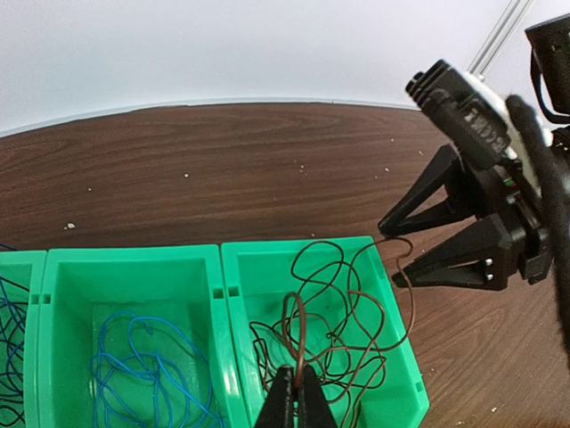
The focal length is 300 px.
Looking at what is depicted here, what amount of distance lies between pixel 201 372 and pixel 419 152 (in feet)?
1.557

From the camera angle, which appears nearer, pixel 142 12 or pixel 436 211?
pixel 436 211

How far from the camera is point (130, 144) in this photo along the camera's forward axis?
1.053 feet

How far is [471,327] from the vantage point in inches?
12.18

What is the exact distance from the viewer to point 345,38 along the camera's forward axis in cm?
41.9

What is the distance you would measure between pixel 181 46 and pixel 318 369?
0.412 m

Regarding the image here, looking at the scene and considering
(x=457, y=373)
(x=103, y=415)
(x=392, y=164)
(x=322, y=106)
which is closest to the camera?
(x=103, y=415)

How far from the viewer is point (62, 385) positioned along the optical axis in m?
0.125

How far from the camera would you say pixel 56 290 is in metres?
0.143

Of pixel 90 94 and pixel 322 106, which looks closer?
pixel 90 94

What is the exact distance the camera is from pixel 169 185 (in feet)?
1.002

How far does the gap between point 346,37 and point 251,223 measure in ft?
1.128

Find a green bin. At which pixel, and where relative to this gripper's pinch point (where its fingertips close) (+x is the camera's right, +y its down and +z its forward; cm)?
(267, 260), offset (-1.8, -2.7, 11.3)

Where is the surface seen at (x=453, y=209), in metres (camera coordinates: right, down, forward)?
(0.118, -0.010, 0.199)

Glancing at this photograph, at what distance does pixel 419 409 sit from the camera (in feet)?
0.545

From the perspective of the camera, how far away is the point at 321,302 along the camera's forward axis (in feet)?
0.852

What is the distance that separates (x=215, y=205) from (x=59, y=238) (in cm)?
16.8

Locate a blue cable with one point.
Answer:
(143, 357)

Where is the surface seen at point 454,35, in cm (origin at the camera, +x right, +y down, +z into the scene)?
(33.1, -38.4, 47.1)
